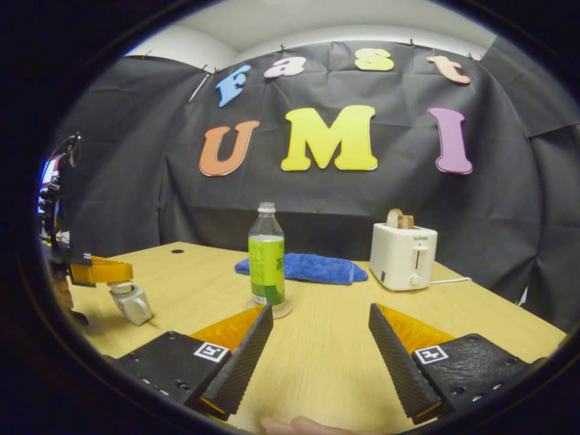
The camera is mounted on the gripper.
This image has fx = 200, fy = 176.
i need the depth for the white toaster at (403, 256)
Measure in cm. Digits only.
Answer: 36.1
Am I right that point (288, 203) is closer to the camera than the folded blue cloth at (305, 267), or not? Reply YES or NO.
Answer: NO
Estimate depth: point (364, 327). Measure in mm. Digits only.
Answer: 255
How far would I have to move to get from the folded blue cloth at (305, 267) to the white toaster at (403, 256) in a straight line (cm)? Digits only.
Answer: 25.0
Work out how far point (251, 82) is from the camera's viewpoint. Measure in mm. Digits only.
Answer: 865
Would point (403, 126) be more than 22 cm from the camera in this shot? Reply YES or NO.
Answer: YES
